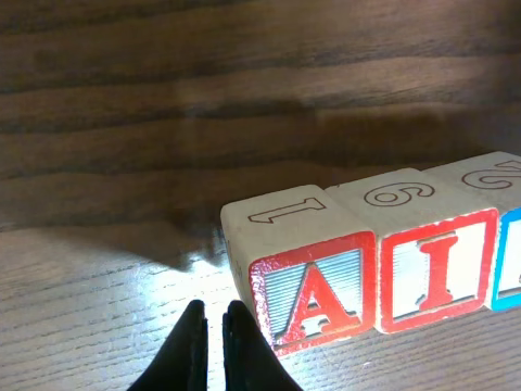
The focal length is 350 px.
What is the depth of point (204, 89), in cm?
8.9
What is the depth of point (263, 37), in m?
0.09
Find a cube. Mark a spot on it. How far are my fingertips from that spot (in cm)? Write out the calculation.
Where the fingertips would meet: pixel (209, 320), depth ≈ 9.5 cm
Cube: pixel (433, 223), depth ≈ 7.8 cm
Forward = object depth - fingertip depth = 7.8 - 9.5 = -1.7 cm
Right of the fingertips ≈ 5.0 cm
Down from the fingertips ≈ -2.8 cm
Straight-line distance = √(forward² + right² + down²) = √((-1.7)² + 5.0² + (-2.8)²) = 6.0 cm
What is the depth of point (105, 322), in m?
0.11
